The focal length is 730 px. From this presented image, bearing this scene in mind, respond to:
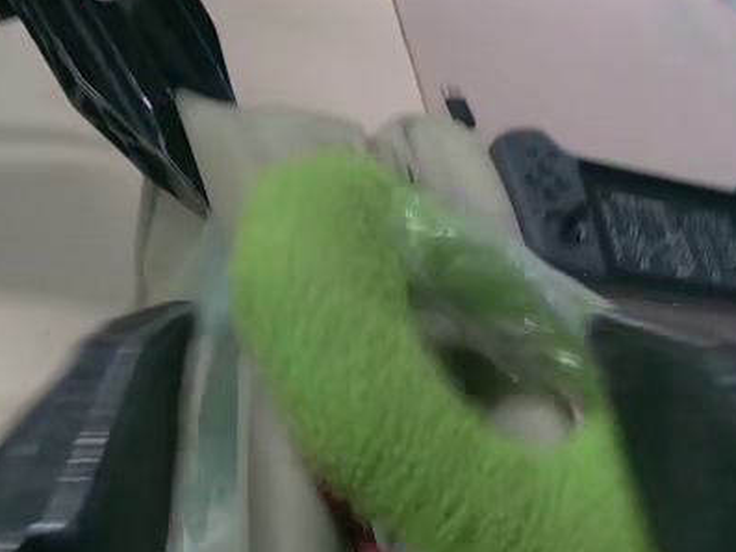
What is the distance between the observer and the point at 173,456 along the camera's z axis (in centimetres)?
8.4

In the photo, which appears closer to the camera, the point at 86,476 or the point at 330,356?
the point at 86,476

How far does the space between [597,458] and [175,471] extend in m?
0.054

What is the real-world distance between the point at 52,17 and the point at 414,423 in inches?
5.02

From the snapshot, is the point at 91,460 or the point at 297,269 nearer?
the point at 91,460

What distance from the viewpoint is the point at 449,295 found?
4.40 inches

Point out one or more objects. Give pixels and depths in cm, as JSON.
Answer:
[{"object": "loose keychain", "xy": [431, 395], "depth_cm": 9.3}]

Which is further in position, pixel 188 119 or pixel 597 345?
pixel 188 119

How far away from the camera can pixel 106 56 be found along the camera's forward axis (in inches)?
6.21

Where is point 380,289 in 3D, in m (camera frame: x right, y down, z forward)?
(0.002, 0.002, 0.096)

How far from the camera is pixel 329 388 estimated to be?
0.089 meters

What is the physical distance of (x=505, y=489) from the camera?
93 mm

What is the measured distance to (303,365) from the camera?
0.293 feet

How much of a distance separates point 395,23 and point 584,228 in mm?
205

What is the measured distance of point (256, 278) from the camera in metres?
0.091

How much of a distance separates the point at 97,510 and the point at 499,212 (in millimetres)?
106

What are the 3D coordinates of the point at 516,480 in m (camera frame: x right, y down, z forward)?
(0.018, 0.026, 0.094)

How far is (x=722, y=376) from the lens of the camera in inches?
3.10
